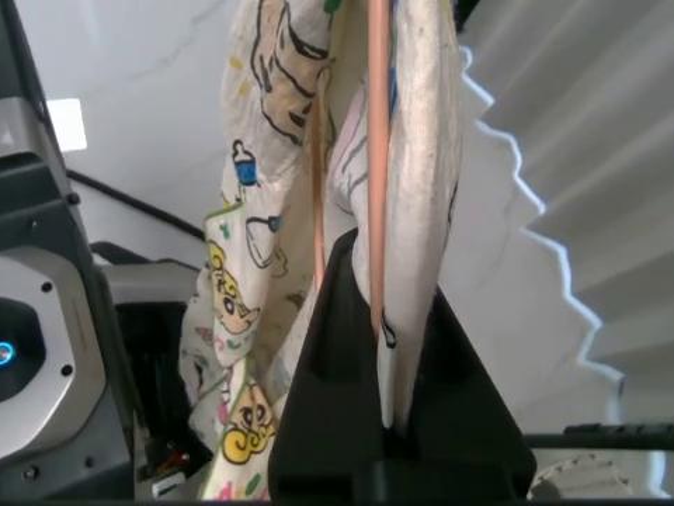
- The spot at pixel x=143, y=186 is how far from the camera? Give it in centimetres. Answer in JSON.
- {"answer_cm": 112.9}
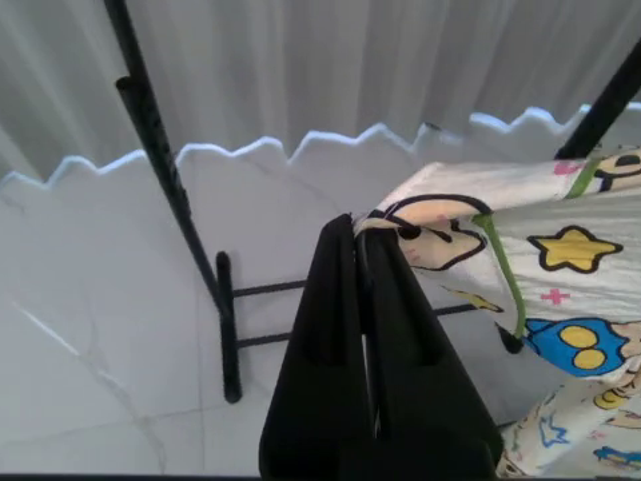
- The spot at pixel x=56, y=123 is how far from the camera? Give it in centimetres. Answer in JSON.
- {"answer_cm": 121.7}
